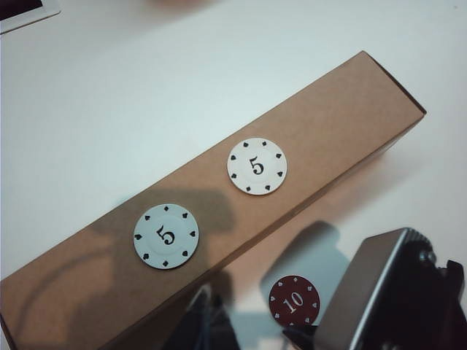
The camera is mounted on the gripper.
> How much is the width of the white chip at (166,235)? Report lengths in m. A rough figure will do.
0.04m.
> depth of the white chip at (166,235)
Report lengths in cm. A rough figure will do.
20cm.
